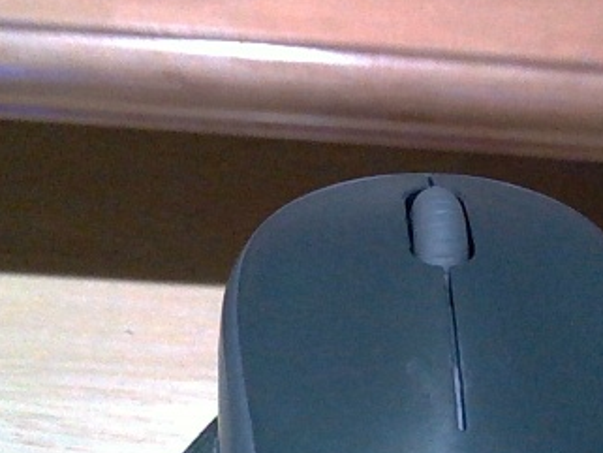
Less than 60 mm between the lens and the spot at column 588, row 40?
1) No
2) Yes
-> 1) No
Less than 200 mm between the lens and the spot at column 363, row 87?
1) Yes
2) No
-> 1) Yes
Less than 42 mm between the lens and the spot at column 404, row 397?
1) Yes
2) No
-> 2) No
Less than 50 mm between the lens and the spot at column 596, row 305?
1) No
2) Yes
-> 1) No
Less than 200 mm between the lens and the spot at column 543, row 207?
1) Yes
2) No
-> 1) Yes
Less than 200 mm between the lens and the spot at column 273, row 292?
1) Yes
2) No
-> 1) Yes
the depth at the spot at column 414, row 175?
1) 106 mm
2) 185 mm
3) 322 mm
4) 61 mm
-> 1) 106 mm
